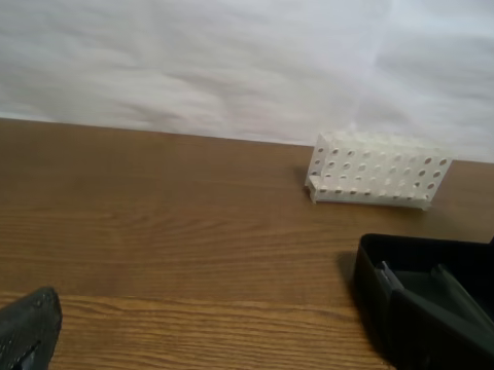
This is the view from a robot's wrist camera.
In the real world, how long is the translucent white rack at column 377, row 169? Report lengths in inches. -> ~7.4 inches
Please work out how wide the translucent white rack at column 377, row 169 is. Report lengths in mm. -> ~99 millimeters
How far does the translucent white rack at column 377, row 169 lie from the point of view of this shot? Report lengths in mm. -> ~457 millimeters
